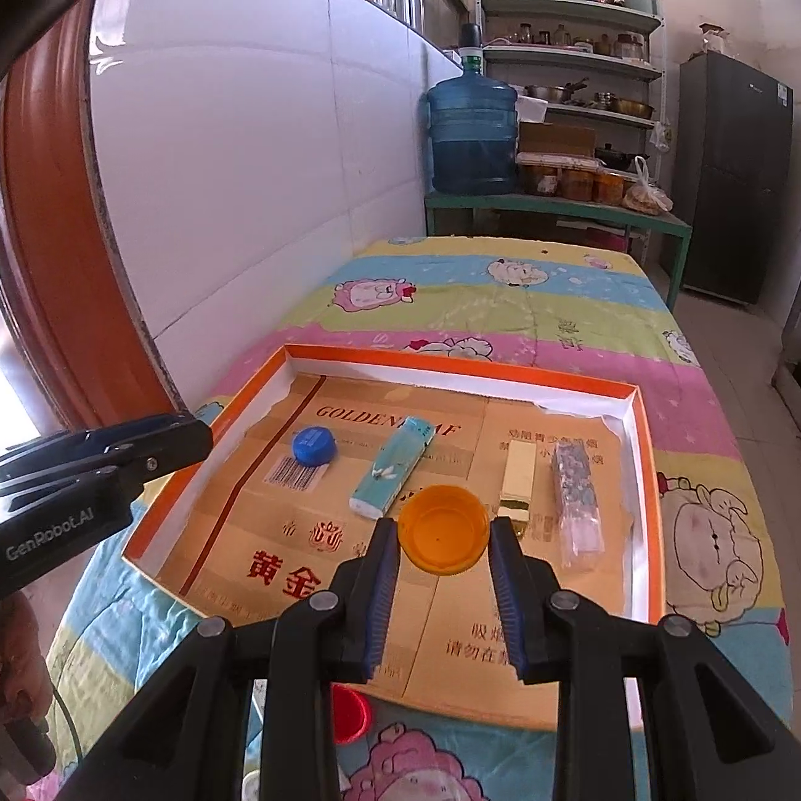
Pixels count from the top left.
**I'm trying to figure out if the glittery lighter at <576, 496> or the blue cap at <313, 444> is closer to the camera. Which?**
The glittery lighter

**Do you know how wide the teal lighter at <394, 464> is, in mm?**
Around 24 mm

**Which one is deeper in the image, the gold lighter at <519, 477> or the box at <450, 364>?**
The box

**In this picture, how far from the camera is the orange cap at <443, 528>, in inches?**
Around 4.7 in

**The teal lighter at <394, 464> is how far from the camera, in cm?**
Around 23.4 cm

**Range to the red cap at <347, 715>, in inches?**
Around 5.3 in

